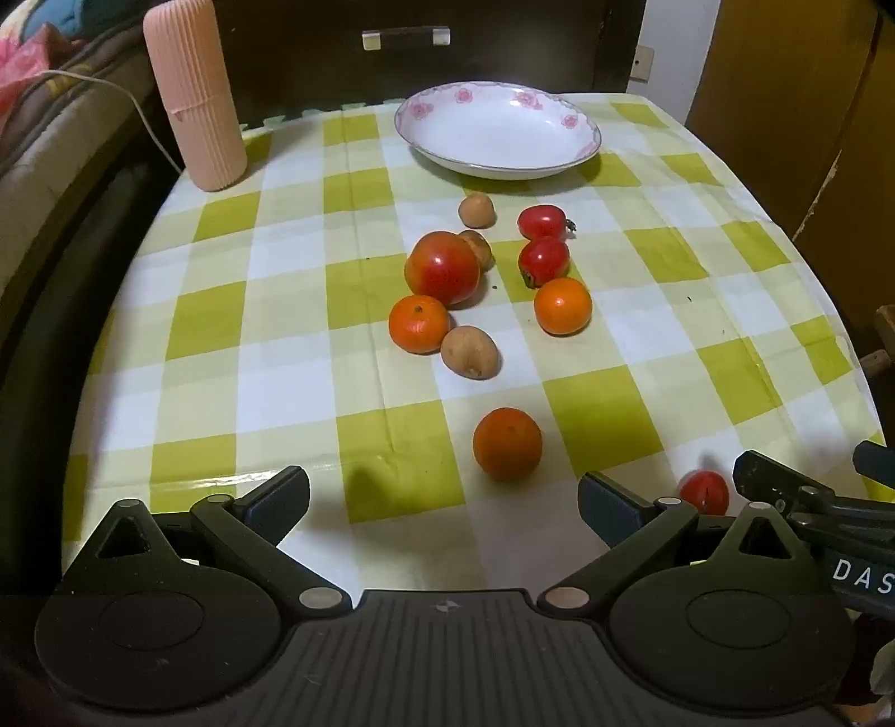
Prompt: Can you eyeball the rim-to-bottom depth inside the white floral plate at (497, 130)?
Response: about 29 mm

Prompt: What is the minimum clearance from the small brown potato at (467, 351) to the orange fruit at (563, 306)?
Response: about 35 mm

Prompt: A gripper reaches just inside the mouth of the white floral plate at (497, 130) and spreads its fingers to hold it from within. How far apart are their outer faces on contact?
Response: about 172 mm

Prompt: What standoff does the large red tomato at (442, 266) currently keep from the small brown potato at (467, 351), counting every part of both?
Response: about 26 mm

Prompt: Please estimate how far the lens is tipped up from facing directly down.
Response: about 32°

